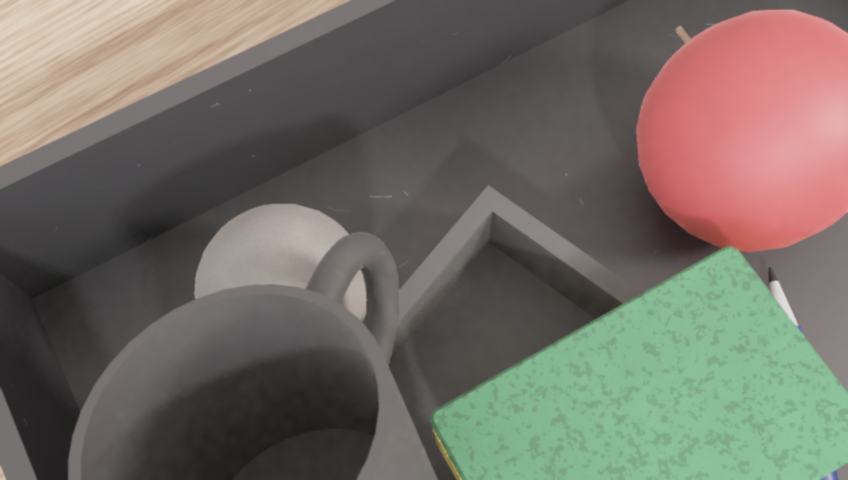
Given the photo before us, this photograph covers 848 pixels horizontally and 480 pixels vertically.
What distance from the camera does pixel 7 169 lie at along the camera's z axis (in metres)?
0.290

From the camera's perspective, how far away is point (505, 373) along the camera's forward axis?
0.277m

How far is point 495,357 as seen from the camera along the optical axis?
0.335 metres

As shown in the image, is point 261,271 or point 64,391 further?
point 64,391

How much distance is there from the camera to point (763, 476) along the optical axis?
26.1cm

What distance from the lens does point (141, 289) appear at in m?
0.351

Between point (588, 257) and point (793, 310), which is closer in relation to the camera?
point (588, 257)

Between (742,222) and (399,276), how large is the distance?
4.72 inches

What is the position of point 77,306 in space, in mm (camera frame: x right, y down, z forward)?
(-125, 24, 349)

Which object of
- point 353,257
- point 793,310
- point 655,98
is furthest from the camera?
point 793,310

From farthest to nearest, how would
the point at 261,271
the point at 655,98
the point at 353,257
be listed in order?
the point at 655,98 > the point at 261,271 > the point at 353,257

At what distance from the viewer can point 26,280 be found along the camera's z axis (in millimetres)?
338

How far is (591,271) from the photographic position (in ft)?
1.037

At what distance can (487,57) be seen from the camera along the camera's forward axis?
0.372m

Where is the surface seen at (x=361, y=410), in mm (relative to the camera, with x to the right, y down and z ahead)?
(-18, 49, 278)

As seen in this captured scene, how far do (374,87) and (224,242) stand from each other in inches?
3.33

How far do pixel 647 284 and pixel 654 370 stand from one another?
77mm

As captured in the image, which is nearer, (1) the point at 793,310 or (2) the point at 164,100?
(2) the point at 164,100

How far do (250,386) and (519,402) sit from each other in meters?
0.075

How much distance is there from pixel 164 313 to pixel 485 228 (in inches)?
4.68

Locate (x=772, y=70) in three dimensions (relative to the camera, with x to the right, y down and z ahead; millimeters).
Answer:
(103, -50, 287)

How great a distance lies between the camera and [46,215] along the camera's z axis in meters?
0.311

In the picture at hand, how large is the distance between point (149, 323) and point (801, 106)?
228 mm
